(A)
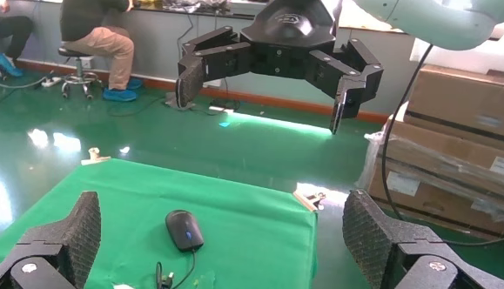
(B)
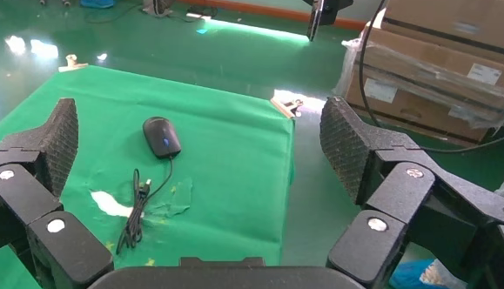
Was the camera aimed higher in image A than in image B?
Yes.
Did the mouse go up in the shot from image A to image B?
Yes.
